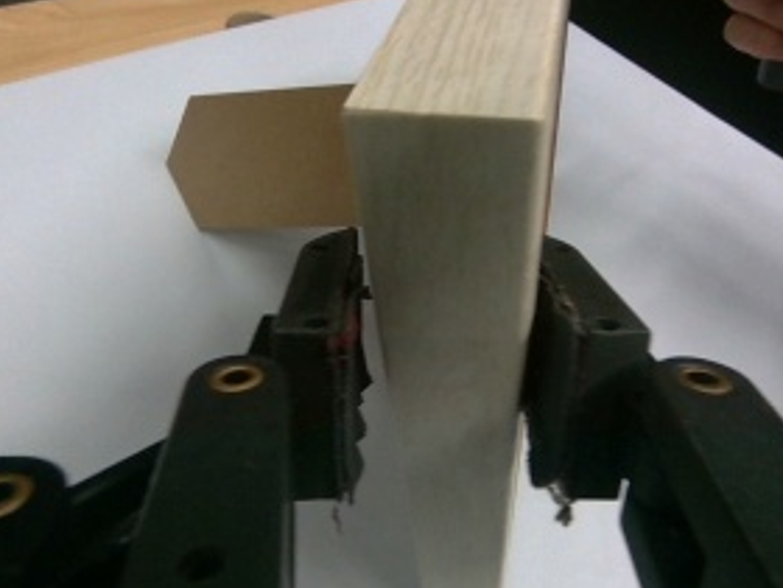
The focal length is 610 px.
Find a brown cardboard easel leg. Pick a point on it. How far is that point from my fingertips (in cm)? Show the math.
Where the fingertips would meet: at (429, 304), depth ≈ 11.4 cm
Brown cardboard easel leg: at (261, 161), depth ≈ 25.6 cm
Ahead = object depth - fingertip depth = 25.6 - 11.4 = 14.2 cm
Right of the fingertips ≈ -5.9 cm
Down from the fingertips ≈ -5.1 cm
Total distance = √(ahead² + right² + down²) = √(14.2² + (-5.9)² + (-5.1)²) = 16.2 cm
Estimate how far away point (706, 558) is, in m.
0.054
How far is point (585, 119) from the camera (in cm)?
43.8
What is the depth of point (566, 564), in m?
0.227
